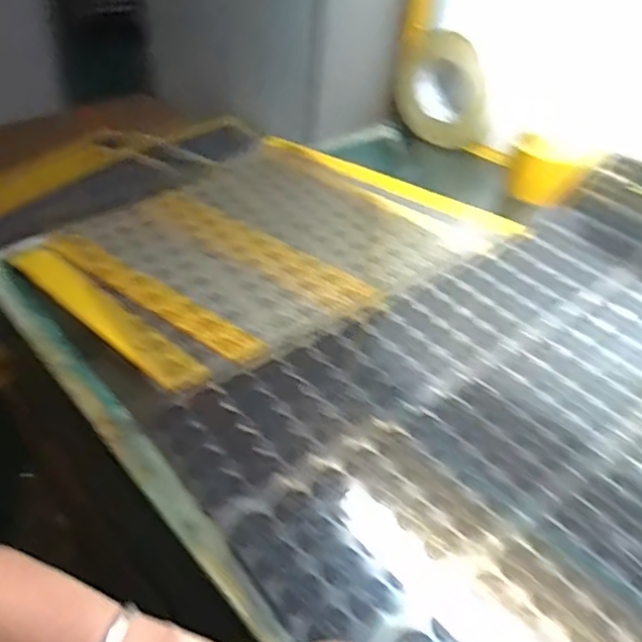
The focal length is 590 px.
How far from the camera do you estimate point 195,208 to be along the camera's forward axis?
2.220ft

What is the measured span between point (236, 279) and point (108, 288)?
0.121 m

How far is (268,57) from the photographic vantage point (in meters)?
1.235

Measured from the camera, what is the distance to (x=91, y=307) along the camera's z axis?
520 mm

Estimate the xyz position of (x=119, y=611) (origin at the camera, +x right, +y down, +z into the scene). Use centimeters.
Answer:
(-9.8, 14.1, 27.9)

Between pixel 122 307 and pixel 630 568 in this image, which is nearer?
pixel 630 568

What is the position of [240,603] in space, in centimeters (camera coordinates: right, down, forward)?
(-4.7, 16.4, 33.9)

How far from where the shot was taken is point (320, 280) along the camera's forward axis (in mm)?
578

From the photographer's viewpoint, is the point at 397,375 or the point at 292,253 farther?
the point at 292,253

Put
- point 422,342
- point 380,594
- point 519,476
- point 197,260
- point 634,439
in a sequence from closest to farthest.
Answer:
1. point 380,594
2. point 519,476
3. point 634,439
4. point 422,342
5. point 197,260

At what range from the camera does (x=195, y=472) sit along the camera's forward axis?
402mm

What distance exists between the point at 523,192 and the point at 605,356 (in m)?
0.295

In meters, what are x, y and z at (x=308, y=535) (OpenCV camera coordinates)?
(-0.008, 0.134, 0.370)

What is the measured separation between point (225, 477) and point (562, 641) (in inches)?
8.59

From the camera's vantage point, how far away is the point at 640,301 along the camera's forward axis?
1.919ft

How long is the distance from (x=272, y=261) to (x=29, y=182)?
0.834 m

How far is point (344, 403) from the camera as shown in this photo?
45.6 cm

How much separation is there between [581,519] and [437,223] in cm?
37.5

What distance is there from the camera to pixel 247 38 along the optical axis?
124.8 cm

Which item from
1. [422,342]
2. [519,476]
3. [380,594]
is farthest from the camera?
[422,342]

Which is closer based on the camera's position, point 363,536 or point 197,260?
point 363,536

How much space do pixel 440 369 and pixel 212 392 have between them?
0.186 meters

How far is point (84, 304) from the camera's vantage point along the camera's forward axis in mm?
522
